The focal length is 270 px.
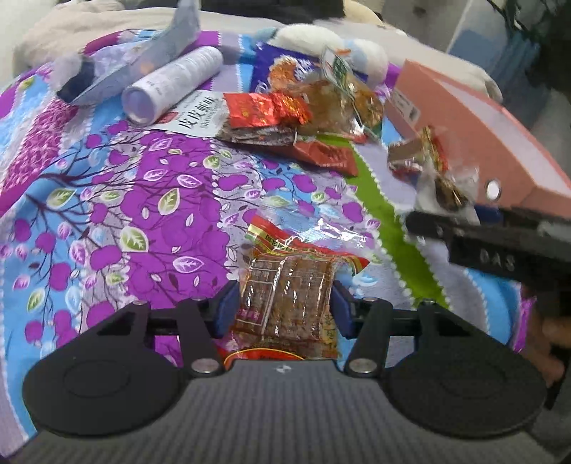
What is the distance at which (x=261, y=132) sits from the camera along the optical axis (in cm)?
28.9

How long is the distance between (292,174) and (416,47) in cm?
92.8

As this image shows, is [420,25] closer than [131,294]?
No

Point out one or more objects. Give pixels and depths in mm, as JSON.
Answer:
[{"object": "box", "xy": [482, 132], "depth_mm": 239}, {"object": "purple flowered bedspread", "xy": [143, 200], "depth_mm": 206}]

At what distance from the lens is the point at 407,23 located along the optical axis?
5.317ft

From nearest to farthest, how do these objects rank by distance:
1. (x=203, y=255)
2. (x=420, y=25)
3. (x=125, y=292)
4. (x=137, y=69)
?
1. (x=125, y=292)
2. (x=203, y=255)
3. (x=137, y=69)
4. (x=420, y=25)

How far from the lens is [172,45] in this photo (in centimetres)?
28.3

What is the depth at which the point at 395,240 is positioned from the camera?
0.244 m

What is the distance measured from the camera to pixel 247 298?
14.5 cm

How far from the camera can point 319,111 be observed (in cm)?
33.7

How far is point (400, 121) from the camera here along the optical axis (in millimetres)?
392

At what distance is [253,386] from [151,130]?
1.005 feet

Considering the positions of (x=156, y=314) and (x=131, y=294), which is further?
(x=131, y=294)

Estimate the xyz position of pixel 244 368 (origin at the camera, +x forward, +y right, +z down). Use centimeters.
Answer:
(5.9, -1.0, 3.6)

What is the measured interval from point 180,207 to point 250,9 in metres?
0.655

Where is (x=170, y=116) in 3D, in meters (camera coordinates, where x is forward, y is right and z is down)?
(0.299, -0.145, -0.137)

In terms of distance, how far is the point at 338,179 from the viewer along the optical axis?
0.284 meters

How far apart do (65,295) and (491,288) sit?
407 millimetres
